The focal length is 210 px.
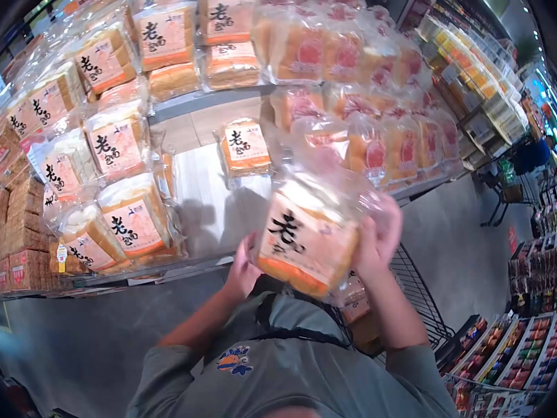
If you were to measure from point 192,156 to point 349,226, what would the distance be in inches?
26.73

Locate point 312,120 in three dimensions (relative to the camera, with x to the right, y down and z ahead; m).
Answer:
(0.084, -0.221, 0.497)

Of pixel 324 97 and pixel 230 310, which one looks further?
pixel 324 97

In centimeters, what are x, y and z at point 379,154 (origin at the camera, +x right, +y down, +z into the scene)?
(26.4, -14.3, 50.5)

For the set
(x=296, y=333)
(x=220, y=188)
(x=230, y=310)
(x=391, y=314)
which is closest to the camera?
(x=391, y=314)

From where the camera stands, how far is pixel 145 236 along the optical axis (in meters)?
0.44

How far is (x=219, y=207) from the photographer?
694 millimetres

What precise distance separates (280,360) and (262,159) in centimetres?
56.9

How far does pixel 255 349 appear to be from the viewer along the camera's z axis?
0.28 m

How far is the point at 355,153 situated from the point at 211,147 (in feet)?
1.70

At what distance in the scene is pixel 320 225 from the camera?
0.854 ft

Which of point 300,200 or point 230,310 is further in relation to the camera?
point 230,310

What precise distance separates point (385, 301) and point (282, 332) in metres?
0.19

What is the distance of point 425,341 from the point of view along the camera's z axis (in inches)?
11.86

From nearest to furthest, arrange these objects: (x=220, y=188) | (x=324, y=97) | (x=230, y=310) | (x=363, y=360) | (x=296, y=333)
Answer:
(x=363, y=360) < (x=296, y=333) < (x=230, y=310) < (x=324, y=97) < (x=220, y=188)

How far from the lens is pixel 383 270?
27.9cm

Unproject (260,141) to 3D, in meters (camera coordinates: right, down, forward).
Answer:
(-0.058, -0.221, 0.680)

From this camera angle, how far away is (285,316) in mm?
400

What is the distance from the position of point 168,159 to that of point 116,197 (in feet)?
0.80

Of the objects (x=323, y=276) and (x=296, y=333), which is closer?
(x=323, y=276)

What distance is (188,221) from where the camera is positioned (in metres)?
0.67

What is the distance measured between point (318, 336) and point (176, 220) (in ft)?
1.71

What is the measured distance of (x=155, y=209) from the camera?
477 mm
